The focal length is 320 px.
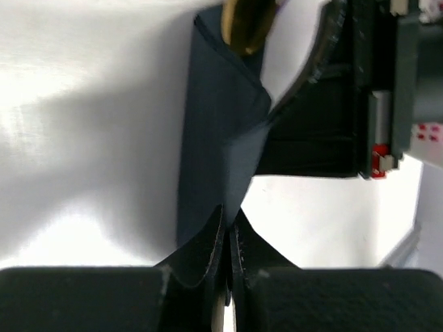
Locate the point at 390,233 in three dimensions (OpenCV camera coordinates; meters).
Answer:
(0.322, 0.129, 0.590)

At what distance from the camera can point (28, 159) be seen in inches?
5.67

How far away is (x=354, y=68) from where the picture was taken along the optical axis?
173 millimetres

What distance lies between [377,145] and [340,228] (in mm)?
247

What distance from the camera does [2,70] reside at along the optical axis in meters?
0.13

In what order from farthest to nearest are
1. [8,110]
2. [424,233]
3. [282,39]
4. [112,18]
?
[424,233], [282,39], [112,18], [8,110]

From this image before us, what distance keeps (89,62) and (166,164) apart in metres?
0.07

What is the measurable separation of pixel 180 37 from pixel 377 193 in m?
0.42

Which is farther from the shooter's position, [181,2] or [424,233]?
[424,233]

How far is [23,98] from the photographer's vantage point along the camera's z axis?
14.0cm

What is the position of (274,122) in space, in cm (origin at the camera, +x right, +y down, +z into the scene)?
(3.2, -2.7, 19.5)

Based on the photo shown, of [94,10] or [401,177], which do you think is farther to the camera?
[401,177]

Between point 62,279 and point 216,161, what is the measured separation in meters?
0.15

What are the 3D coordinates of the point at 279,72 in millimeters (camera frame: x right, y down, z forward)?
(48, -77, 262)

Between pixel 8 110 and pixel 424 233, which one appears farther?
pixel 424 233

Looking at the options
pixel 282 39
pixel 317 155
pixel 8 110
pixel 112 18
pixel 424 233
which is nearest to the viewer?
pixel 8 110

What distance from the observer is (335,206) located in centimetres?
37.7

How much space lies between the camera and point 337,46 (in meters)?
0.18

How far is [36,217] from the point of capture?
0.487 feet

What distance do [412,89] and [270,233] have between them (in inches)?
6.62

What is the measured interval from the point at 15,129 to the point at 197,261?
0.11m

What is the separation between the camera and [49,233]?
0.502 feet

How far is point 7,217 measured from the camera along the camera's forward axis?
14.0 cm
